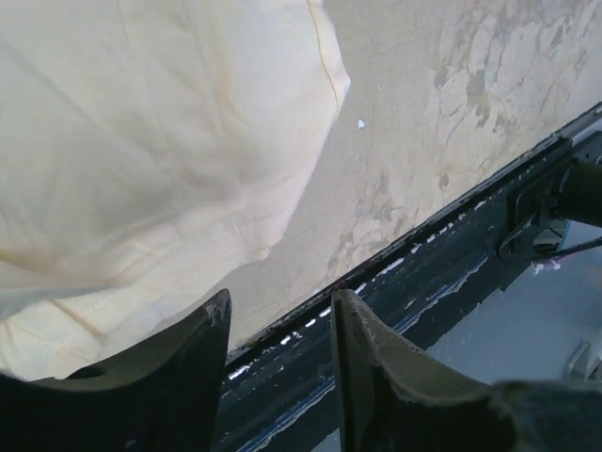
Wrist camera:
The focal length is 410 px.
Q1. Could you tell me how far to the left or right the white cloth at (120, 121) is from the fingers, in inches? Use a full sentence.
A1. Measured sideways from the fingers, the position of the white cloth is 2.8 inches left.

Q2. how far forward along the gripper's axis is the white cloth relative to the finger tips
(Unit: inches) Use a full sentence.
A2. The axial distance from the jaws to the white cloth is 2.5 inches.

